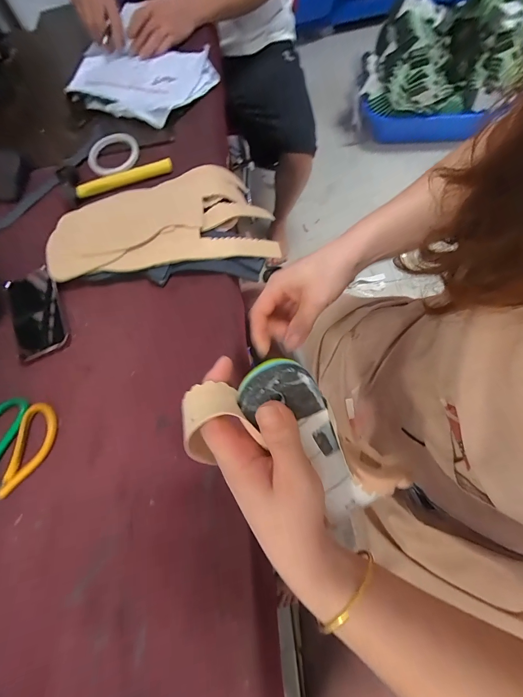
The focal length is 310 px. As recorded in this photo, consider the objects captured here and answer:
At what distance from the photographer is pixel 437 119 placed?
127.8cm

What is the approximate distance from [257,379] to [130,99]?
0.71m

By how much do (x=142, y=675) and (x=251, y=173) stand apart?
156.8 centimetres

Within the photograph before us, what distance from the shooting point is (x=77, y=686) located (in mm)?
299

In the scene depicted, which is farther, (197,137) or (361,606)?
(197,137)

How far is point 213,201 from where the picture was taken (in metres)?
0.50

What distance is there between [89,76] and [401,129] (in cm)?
122.7

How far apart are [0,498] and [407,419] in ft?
1.60

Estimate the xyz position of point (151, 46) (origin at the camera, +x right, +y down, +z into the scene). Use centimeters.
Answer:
(-24.4, -66.9, 68.4)

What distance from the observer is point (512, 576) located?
0.32m

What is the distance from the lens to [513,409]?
7.15 inches

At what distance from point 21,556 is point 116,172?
57.3cm

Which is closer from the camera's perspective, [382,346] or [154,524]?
[154,524]

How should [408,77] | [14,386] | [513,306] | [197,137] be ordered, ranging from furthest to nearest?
1. [408,77]
2. [197,137]
3. [14,386]
4. [513,306]

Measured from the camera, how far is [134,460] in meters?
0.37

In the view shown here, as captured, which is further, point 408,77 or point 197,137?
point 408,77

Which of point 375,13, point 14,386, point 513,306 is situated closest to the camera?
point 513,306

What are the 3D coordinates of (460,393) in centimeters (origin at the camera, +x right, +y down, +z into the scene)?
(14.1, 3.2, 22.0)

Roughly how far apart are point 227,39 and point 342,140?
29.02 inches

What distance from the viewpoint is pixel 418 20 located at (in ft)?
3.90

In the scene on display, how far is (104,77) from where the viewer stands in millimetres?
656

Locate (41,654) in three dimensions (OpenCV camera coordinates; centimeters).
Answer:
(-22.4, 31.2, 31.5)

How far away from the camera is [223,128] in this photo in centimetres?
70.7
